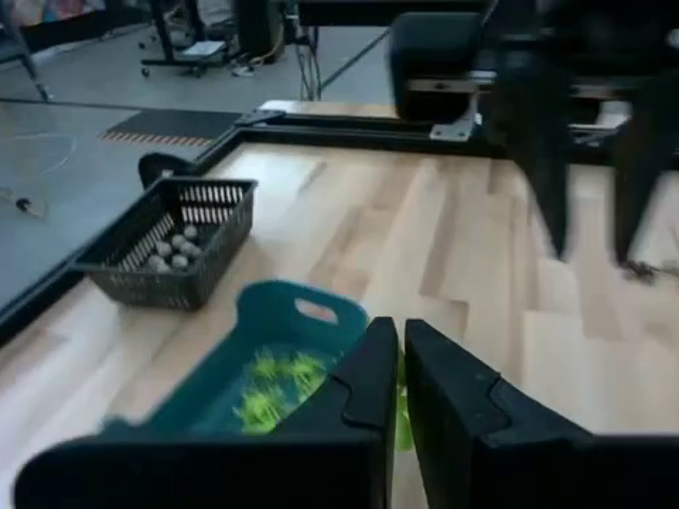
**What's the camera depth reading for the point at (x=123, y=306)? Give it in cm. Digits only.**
41.1

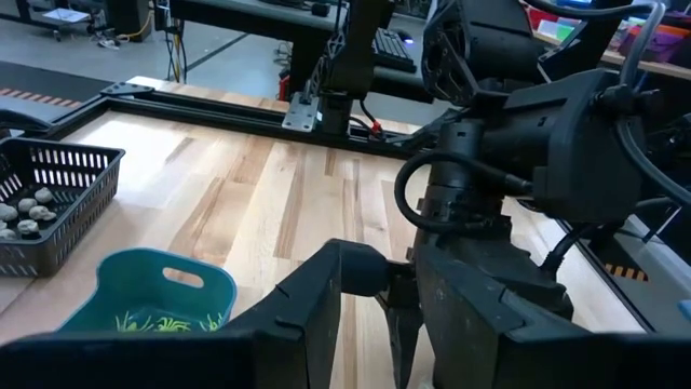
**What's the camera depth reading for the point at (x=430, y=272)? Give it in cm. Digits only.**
9.1

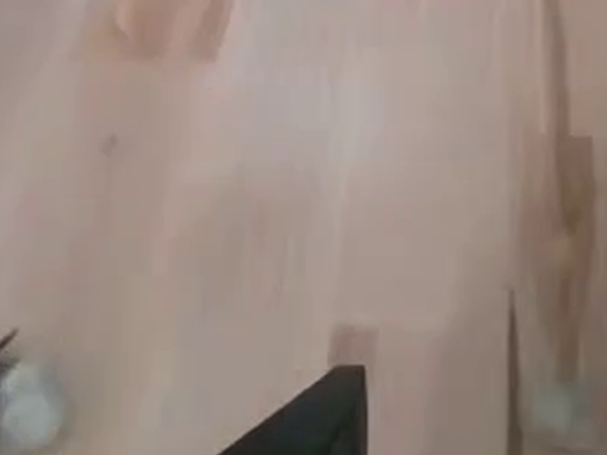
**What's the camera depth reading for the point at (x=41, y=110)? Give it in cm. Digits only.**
23.4

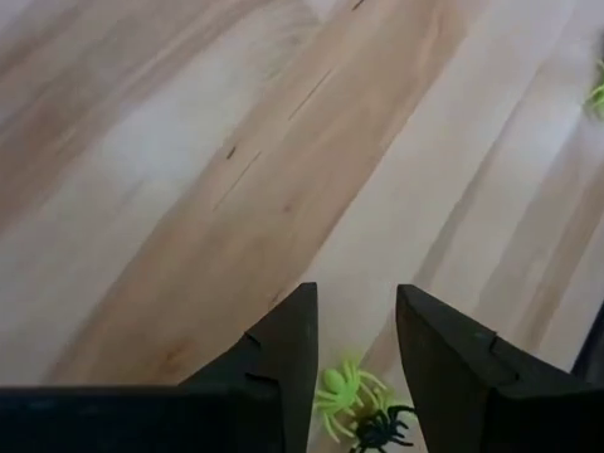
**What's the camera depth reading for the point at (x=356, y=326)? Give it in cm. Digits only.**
13.8

